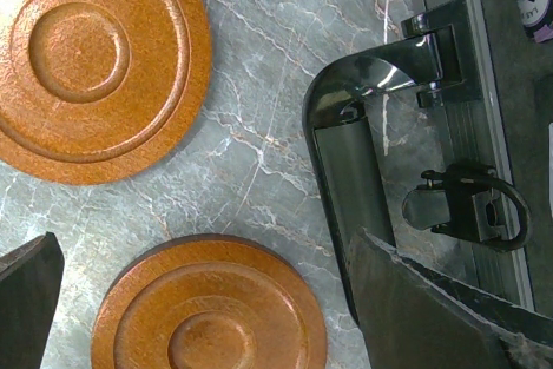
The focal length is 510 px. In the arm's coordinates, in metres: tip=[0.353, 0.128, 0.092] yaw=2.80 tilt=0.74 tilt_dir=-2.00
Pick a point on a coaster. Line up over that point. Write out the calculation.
Coaster: at (210, 333)
Spot straight below the gripper: (191, 196)
Error right in the image ≈ 0.009 m
Error up in the image ≈ -0.064 m
Image right, in the arm's axes = (cos(yaw), sin(yaw)) = (cos(2.80), sin(2.80)) = (-0.942, 0.335)
Image up, in the arm's axes = (-sin(yaw), cos(yaw)) = (-0.335, -0.942)
Move = error right × image right + error up × image up = 0.009 × (-0.942, 0.335) + (-0.064) × (-0.335, -0.942) = (0.013, 0.063) m
Target = tip + move = (0.353, 0.128) + (0.013, 0.063) = (0.366, 0.191) m
Distance to move = √(0.013² + 0.063²) = 0.064 m
Lined up to begin with (within 0.02 m)? 0.064 ≥ 0.02, so no
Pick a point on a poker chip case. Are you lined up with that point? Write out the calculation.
Poker chip case: at (533, 74)
Spot straight below the gripper: (191, 196)
Error right in the image ≈ 0.119 m
Error up in the image ≈ 0.052 m
Image right, in the arm's axes = (cos(yaw), sin(yaw)) = (cos(2.80), sin(2.80)) = (-0.942, 0.335)
Image up, in the arm's axes = (-sin(yaw), cos(yaw)) = (-0.335, -0.942)
Move = error right × image right + error up × image up = 0.119 × (-0.942, 0.335) + 0.052 × (-0.335, -0.942) = (-0.130, -0.009) m
Target = tip + move = (0.353, 0.128) + (-0.130, -0.009) = (0.223, 0.119) m
Distance to move = √((-0.130)² + (-0.009)²) = 0.130 m
Lined up (within 0.02 m)? 0.130 ≥ 0.02, so no
